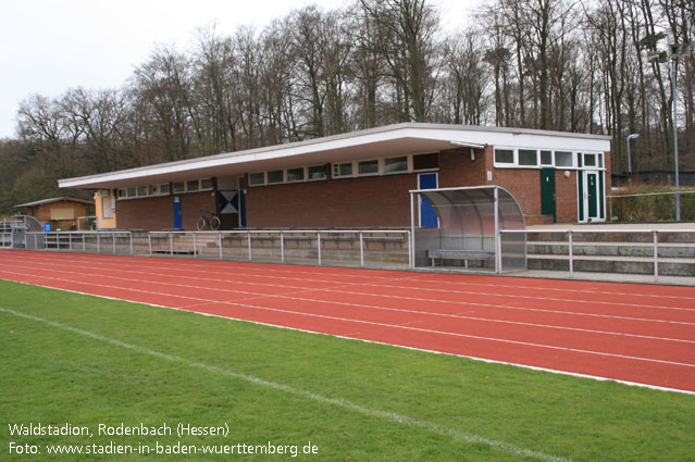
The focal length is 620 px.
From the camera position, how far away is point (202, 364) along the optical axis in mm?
6949

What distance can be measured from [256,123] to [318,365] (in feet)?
134

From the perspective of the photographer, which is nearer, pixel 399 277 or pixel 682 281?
pixel 682 281

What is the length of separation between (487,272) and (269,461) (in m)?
12.6

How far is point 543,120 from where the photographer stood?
34.9 m

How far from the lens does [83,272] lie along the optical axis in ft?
69.6

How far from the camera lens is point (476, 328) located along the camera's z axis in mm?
9141

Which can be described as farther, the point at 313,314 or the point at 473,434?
the point at 313,314

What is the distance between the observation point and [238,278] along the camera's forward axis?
57.0 ft

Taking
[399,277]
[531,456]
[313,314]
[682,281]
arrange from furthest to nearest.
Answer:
[399,277] → [682,281] → [313,314] → [531,456]

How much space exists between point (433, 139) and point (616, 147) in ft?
82.8

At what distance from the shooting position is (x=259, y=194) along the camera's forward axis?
3164 cm

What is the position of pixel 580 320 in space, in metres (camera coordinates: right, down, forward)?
(3.58, 1.37, 9.50)

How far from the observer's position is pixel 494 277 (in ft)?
50.3

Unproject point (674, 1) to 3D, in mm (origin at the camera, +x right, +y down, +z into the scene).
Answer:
(17584, -12326, 33188)

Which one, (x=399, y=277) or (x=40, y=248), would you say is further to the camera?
(x=40, y=248)

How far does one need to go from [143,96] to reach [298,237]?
32.2m

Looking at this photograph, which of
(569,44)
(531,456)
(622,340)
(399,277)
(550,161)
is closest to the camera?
(531,456)

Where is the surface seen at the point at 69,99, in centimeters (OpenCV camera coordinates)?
(-2595, -1227, 5759)

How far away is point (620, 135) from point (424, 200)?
22635mm

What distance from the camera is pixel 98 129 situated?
189ft

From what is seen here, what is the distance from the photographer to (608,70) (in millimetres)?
38438

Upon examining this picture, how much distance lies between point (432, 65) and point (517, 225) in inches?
876
